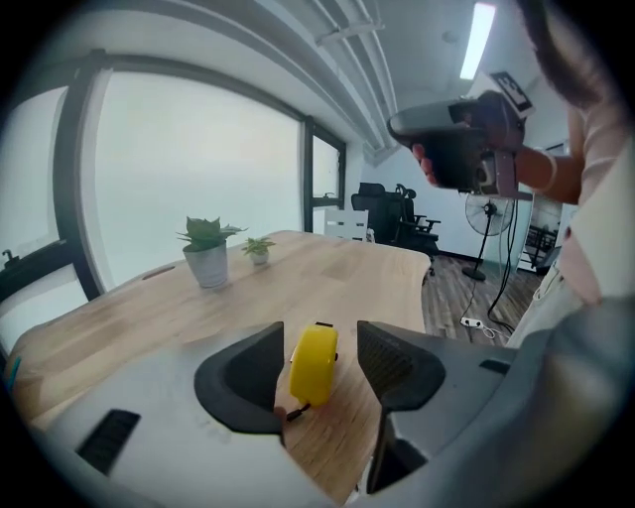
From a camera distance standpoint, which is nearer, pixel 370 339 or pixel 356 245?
pixel 370 339

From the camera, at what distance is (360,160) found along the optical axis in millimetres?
1860

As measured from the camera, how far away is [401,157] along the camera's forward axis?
2.254m

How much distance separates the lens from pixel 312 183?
142.8cm

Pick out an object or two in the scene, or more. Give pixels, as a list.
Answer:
- tape measure (314, 362)

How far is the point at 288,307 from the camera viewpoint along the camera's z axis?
0.271m

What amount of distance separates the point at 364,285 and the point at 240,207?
99.0 centimetres

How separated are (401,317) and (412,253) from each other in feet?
1.309

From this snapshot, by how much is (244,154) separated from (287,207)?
59.2 cm

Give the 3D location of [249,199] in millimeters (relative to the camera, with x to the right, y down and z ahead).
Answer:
(-520, -392, 1000)

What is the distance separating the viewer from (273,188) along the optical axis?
115.9cm

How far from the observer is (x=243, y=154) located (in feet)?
2.803

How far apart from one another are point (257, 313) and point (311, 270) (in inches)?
7.78

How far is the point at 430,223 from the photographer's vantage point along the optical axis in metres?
1.936

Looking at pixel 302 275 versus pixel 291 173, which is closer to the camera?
pixel 302 275

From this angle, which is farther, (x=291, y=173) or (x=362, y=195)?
(x=362, y=195)

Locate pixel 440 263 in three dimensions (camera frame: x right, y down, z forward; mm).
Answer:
(2036, 172, 2156)

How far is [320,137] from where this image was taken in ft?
4.606
